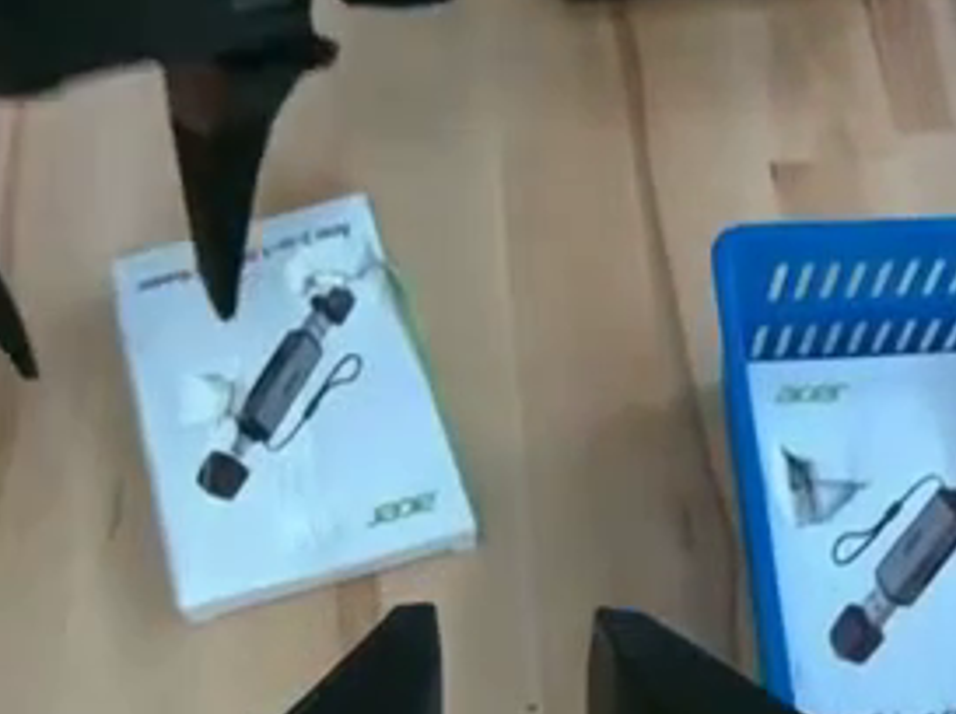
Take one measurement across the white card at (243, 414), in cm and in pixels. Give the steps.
Actual size: about 8.4 cm
Opposite edges: (139, 443), (422, 366)
Size in the image = sqrt((422 - 139)^2 + (443 - 366)^2) = 293 px
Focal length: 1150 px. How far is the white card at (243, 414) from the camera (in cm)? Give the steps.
Depth = focal length * actual size / size in the image = 1150 * 8.4 / 293 = 33.0 cm
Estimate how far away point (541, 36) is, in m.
0.399
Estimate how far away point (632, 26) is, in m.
0.400
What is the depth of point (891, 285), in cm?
31.1
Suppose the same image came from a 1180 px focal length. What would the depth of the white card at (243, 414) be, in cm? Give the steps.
Depth = focal length * actual size / size in the image = 1180 * 8.4 / 293 = 33.8 cm
